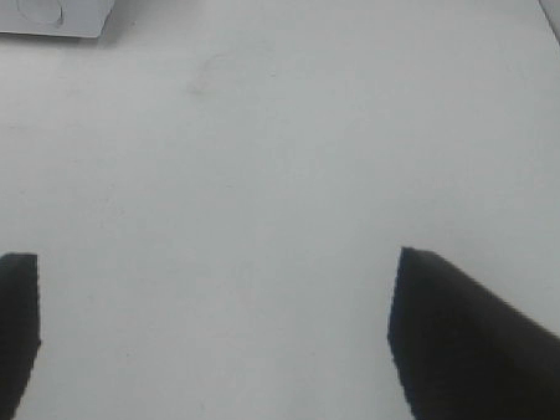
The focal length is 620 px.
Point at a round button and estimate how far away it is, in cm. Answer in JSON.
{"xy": [37, 4], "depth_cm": 49.8}
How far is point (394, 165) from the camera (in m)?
0.455
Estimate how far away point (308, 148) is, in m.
0.464
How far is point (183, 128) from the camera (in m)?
0.476
